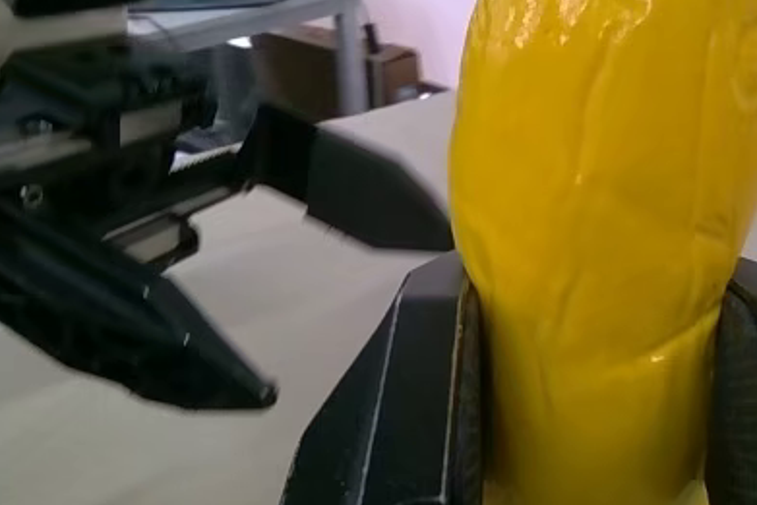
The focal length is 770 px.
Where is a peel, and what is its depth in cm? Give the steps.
Pixel: (635, 136)
Edge pixels: (449, 199), (744, 235)
Span in the image = √((744 − 449)² + (235 − 199)²) = 297 px
Physical span ≈ 2.8 cm
Depth = focal length × physical span / span in the image = 770 × 2.8 / 297 = 7.3 cm
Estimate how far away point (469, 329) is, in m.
0.07
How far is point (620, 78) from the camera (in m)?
0.07
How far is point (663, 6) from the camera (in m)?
0.07
